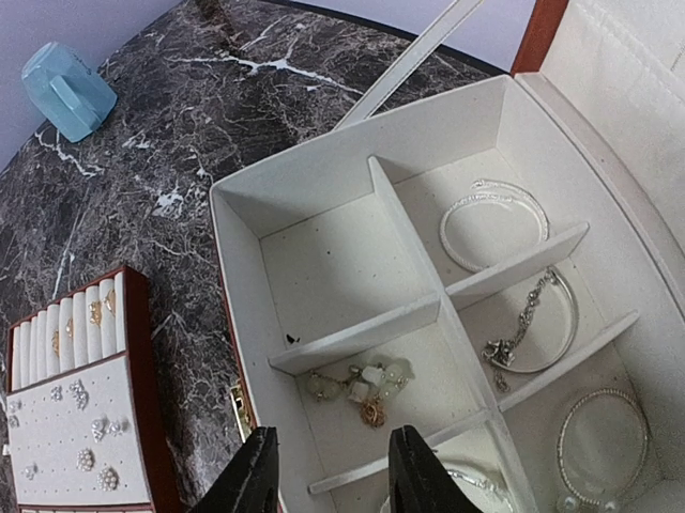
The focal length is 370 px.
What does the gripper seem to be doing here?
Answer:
It seems to be sorting or picking up jewelry from an open box with compartments.
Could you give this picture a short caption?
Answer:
Jewelry box open on dark marble
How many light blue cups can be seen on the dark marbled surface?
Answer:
There is one light blue cup.
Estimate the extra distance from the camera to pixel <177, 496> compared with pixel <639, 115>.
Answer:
Approx. 5.7 centimeters
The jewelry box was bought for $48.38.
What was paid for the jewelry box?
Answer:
$48.38
